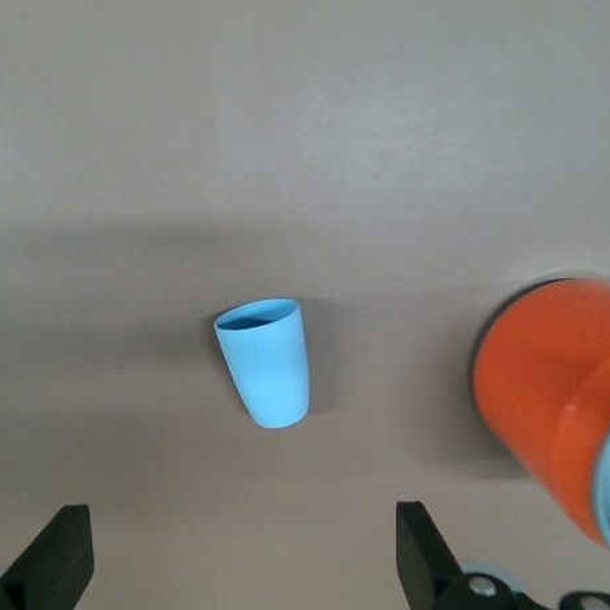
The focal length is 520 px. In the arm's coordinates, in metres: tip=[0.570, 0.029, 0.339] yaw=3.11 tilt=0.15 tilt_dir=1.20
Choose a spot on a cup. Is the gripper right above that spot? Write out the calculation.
Cup: at (264, 363)
Going straight down, the gripper lands at: (280, 296)
Gap right in the image ≈ -0.014 m
Gap up in the image ≈ -0.046 m
Image right, in the arm's axes = (cos(yaw), sin(yaw)) = (cos(3.11), sin(3.11)) = (-1.000, 0.032)
Image up, in the arm's axes = (-sin(yaw), cos(yaw)) = (-0.032, -1.000)
Move = gap right × image right + gap up × image up = -0.014 × (-1.000, 0.032) + (-0.046) × (-0.032, -1.000) = (0.015, 0.046) m
New position = tip + move = (0.570, 0.029) + (0.015, 0.046) = (0.585, 0.075) m
Length of the move = √(0.015² + 0.046²) = 0.048 m
Lined up (within 0.02 m)? 0.048 ≥ 0.02, so no
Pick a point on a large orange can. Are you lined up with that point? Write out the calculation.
Large orange can: at (569, 403)
Going straight down, the gripper lands at: (280, 296)
Gap right in the image ≈ 0.198 m
Gap up in the image ≈ -0.044 m
Image right, in the arm's axes = (cos(yaw), sin(yaw)) = (cos(3.11), sin(3.11)) = (-1.000, 0.032)
Image up, in the arm's axes = (-sin(yaw), cos(yaw)) = (-0.032, -1.000)
Move = gap right × image right + gap up × image up = 0.198 × (-1.000, 0.032) + (-0.044) × (-0.032, -1.000) = (-0.197, 0.050) m
New position = tip + move = (0.570, 0.029) + (-0.197, 0.050) = (0.373, 0.079) m
Length of the move = √((-0.197)² + 0.050²) = 0.203 m
Lined up (within 0.02 m)? 0.203 ≥ 0.02, so no
